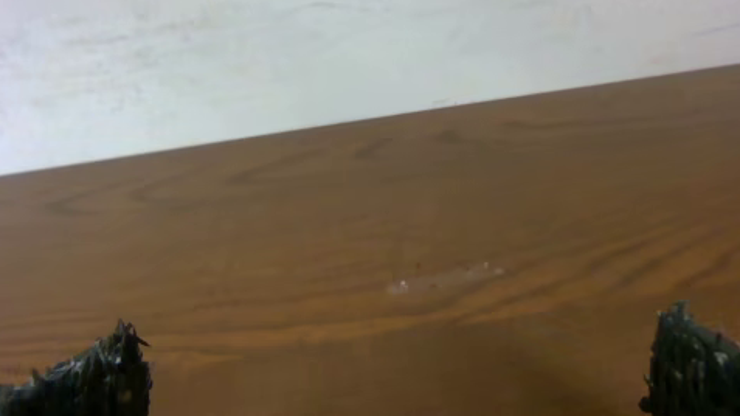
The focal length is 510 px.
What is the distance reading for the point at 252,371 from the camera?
0.320 m

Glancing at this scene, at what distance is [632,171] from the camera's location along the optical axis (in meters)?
0.443

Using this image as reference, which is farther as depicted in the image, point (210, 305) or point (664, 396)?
point (210, 305)

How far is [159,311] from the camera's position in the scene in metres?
0.382

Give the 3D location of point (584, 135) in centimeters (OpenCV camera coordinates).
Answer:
(22.1, -7.4, 50.7)

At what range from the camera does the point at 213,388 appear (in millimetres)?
313

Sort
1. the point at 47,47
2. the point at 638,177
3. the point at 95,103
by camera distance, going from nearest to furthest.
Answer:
the point at 638,177, the point at 47,47, the point at 95,103

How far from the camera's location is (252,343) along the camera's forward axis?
34.0 centimetres

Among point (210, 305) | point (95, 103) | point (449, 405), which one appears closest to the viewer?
point (449, 405)

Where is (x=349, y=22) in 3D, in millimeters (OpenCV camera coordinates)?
(-22, -208, 558)

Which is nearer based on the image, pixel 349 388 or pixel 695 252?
pixel 349 388

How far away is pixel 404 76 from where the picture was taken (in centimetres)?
59.5

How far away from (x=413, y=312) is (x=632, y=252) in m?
0.166

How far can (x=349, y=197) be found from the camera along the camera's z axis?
475 mm

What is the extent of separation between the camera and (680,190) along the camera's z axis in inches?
16.09

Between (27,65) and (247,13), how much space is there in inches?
10.04

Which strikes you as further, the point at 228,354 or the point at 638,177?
the point at 638,177

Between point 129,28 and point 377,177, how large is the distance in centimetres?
32.2

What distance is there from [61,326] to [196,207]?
0.160 meters

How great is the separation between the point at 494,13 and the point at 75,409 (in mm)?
575

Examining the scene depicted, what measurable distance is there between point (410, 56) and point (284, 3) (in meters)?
0.152

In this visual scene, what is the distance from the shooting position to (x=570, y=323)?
31.3 centimetres

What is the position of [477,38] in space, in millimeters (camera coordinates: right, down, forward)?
(125, -197, 573)
